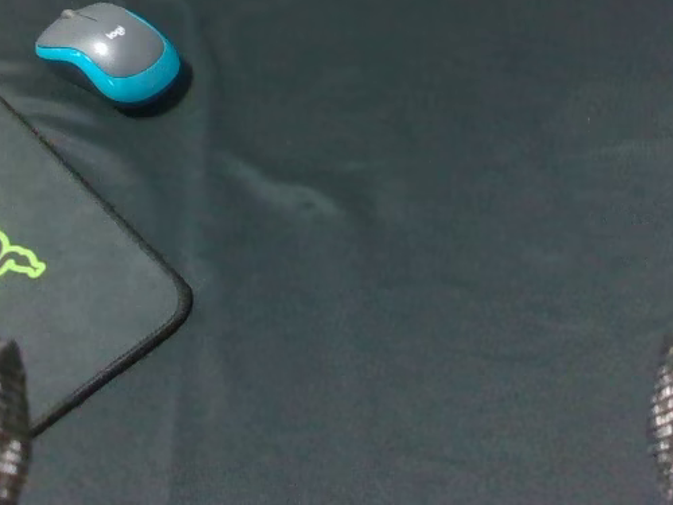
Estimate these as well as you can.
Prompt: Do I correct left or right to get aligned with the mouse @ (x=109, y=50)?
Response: left

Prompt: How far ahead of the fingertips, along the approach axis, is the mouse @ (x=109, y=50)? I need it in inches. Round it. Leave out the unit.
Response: 14

